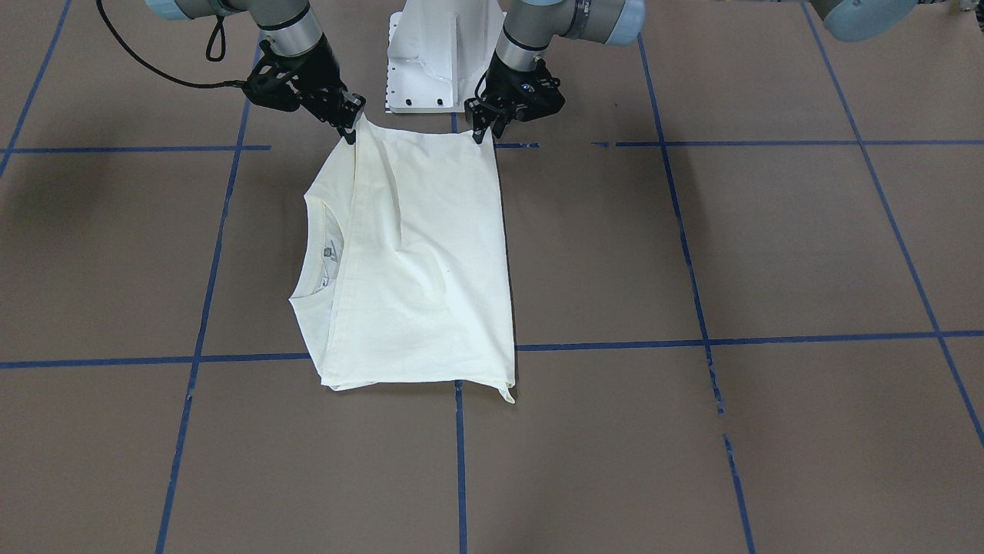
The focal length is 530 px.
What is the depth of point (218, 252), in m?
0.884
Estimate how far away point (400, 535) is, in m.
0.724
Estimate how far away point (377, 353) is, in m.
0.809
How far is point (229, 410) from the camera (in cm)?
78.0
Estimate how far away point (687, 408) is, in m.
0.812
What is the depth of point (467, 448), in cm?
77.4
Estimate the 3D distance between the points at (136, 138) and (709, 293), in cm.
105.9
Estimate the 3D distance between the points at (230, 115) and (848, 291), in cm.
116.3
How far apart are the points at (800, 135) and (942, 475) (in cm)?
64.0
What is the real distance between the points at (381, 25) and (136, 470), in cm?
92.7
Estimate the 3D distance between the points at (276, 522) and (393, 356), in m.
0.270
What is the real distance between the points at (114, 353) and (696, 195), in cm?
100.1
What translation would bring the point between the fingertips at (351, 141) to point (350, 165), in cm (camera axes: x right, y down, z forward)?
0.0, 4.2, -0.5
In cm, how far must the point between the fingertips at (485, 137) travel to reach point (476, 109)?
11.5
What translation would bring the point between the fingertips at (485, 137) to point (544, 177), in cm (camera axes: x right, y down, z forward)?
10.9, 7.7, -1.3
